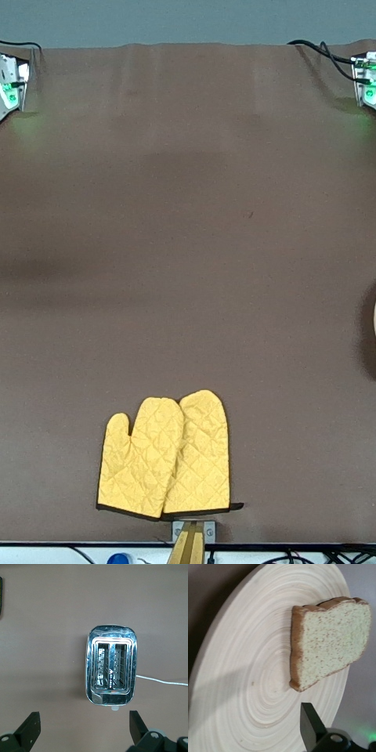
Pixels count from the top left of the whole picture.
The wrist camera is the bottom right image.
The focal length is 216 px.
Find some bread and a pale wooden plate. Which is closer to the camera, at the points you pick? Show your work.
Bread: at (329, 640), depth ≈ 29.0 cm
Pale wooden plate: at (249, 665), depth ≈ 22.8 cm
Comparison: 22.8 < 29.0
Closer: pale wooden plate
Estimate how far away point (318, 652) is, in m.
0.286
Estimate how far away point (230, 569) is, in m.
0.210
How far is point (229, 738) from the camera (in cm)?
21.8
